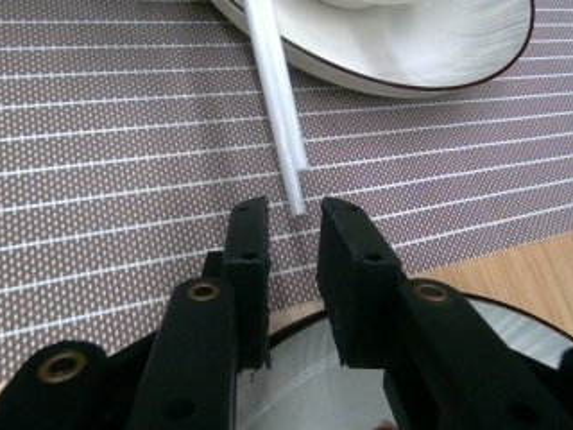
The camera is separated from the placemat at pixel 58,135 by 12.9 cm.
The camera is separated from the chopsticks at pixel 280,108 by 12.6 cm.
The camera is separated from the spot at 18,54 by 13.5 cm.
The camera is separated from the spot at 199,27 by 16.6 cm.
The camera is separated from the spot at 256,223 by 8.8 cm.
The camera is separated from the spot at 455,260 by 16.6 cm.
